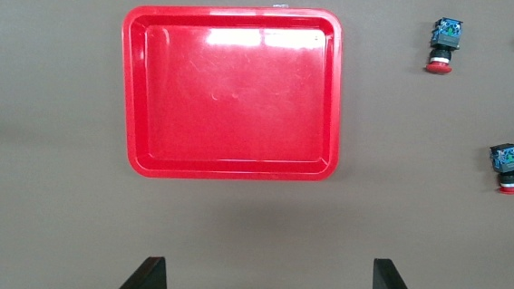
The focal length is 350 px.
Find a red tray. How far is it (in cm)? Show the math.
Pixel: (233, 93)
Opposite edges: (124, 91), (340, 95)
Size in the image = √((340 - 124)² + (95 - 91)²) = 216 px
True size ≈ 33.0 cm
Depth = focal length × true size / size in the image = 350 × 33.0 / 216 = 53.5 cm
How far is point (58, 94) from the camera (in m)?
0.564
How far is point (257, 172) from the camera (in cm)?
55.8
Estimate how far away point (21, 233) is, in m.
0.599
